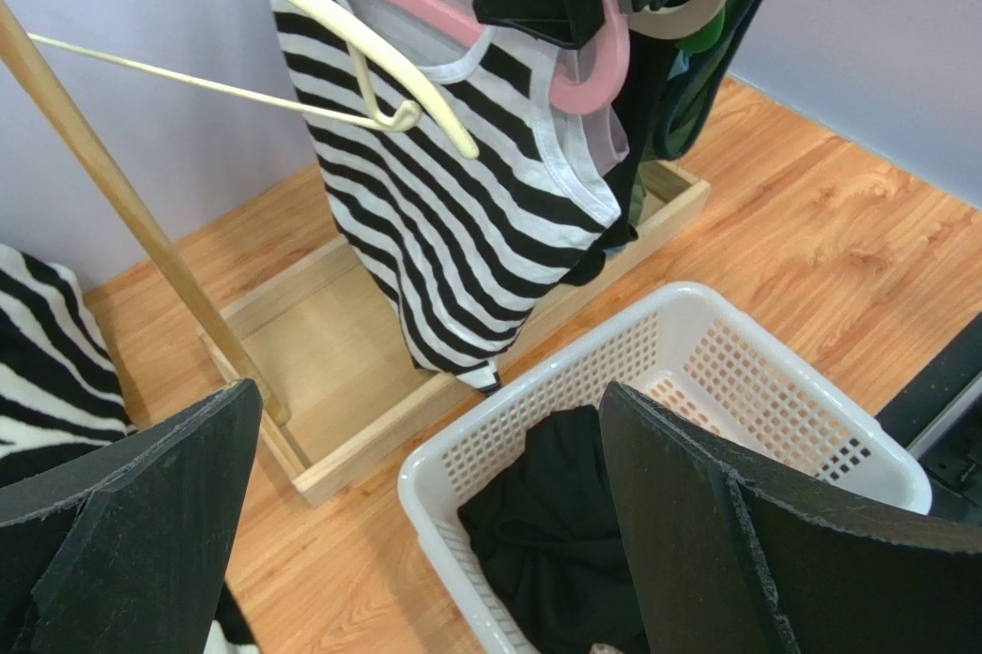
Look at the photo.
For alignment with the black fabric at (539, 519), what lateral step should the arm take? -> Right by 8.7 cm
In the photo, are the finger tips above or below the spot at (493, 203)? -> Below
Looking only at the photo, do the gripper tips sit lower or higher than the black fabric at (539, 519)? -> Higher
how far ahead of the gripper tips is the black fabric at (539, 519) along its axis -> 11.5 cm
